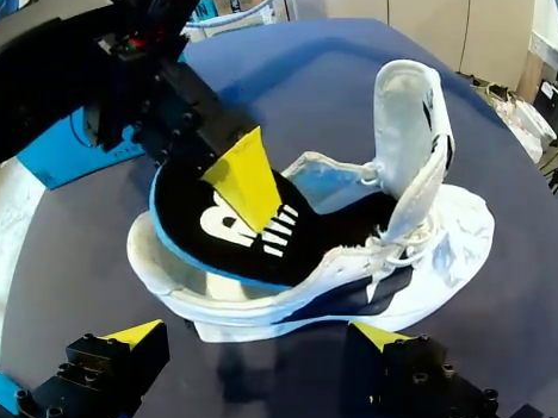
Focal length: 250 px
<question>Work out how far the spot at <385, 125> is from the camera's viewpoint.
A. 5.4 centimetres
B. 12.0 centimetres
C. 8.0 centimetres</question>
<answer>B. 12.0 centimetres</answer>
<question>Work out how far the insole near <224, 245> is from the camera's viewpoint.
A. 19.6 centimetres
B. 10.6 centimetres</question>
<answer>B. 10.6 centimetres</answer>
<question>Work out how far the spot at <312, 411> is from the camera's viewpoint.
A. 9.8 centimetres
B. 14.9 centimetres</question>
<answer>B. 14.9 centimetres</answer>
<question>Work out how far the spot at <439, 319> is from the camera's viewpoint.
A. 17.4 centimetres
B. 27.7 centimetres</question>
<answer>A. 17.4 centimetres</answer>
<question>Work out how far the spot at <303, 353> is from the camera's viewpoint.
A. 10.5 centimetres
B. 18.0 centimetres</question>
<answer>B. 18.0 centimetres</answer>
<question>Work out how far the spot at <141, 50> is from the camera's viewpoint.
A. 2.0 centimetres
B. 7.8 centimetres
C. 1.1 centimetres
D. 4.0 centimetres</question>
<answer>B. 7.8 centimetres</answer>
